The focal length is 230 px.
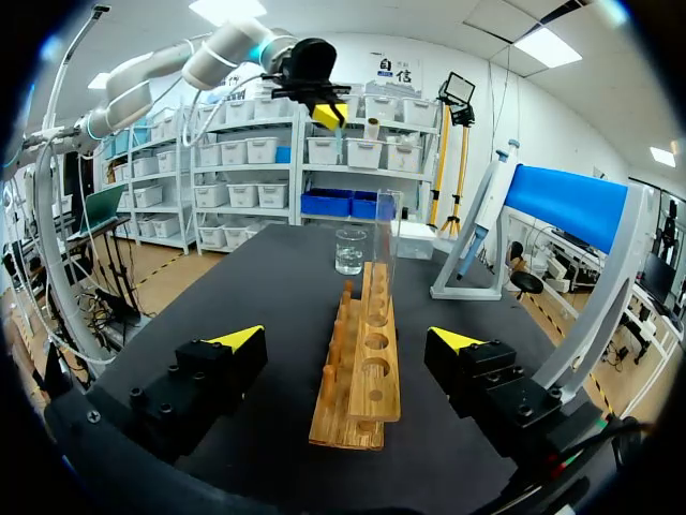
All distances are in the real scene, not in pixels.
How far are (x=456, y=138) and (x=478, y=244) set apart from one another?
2299 mm

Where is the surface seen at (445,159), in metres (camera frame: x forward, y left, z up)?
(2.095, -1.035, 0.974)

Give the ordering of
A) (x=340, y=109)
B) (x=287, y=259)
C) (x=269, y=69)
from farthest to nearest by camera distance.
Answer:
(x=287, y=259), (x=269, y=69), (x=340, y=109)

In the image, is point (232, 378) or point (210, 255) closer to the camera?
point (232, 378)

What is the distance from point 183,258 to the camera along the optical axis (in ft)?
6.809

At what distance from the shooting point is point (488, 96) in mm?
1772

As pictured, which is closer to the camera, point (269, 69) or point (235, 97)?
point (269, 69)

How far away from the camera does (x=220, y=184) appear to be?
2012mm

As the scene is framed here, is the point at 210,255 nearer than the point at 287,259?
No

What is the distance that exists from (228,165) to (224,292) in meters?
1.897

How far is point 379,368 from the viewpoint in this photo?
0.543 feet

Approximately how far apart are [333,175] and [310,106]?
214.3 cm

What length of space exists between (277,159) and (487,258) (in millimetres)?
2636

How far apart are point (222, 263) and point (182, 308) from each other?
0.614 feet

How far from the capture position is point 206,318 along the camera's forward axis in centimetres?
30.2

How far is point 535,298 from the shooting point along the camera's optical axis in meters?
1.768

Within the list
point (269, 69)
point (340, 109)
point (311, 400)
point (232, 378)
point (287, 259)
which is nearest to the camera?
point (232, 378)

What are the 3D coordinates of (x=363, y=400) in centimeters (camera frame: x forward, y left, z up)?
(12.8, -1.1, -10.0)

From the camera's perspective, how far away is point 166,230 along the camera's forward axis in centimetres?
220.4

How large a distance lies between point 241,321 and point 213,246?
7.239 ft

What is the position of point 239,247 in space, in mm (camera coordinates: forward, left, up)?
(577, 299, 12)

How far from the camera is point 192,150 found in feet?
5.741

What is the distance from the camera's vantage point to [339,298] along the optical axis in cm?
39.5
